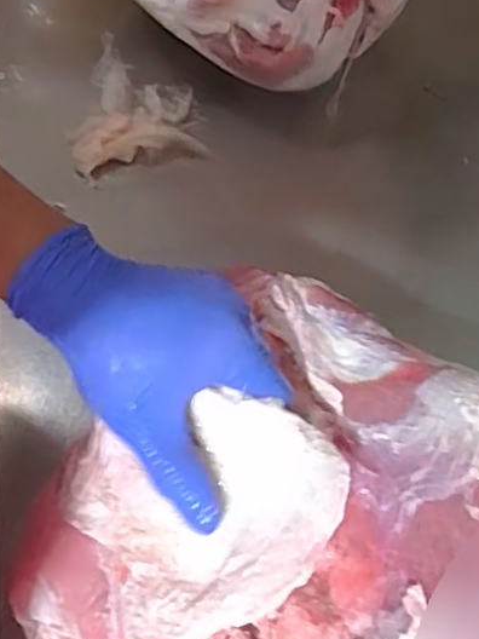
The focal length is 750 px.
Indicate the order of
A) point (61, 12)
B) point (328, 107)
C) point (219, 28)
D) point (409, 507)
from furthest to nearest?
1. point (61, 12)
2. point (328, 107)
3. point (219, 28)
4. point (409, 507)

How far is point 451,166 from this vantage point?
2.669ft

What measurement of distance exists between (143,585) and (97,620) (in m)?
0.028

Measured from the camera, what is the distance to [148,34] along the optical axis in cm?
98.3

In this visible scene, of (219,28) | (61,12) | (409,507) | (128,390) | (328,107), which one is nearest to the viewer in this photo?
(128,390)

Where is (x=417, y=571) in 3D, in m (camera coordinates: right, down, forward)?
(0.090, 0.127, 0.387)

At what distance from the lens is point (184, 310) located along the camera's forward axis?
36.6 cm

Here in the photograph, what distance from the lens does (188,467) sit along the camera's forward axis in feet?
1.204

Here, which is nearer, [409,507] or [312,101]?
[409,507]

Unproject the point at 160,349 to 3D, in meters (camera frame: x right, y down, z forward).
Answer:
(-0.038, 0.014, 0.361)

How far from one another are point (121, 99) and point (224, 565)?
595 millimetres

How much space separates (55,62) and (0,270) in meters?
0.796

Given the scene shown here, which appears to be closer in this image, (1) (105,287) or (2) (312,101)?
(1) (105,287)

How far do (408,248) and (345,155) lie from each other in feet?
0.419

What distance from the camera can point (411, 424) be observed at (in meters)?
0.433

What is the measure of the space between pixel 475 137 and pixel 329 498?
1.911 ft

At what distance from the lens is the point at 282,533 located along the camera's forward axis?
1.175 ft

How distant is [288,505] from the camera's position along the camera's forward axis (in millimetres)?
364

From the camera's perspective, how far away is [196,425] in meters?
0.380

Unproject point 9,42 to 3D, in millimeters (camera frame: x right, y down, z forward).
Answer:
(-330, -396, 1058)

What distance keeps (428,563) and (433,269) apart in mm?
405

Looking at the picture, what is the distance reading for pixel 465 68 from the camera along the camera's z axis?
896 mm

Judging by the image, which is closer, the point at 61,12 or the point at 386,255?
the point at 386,255
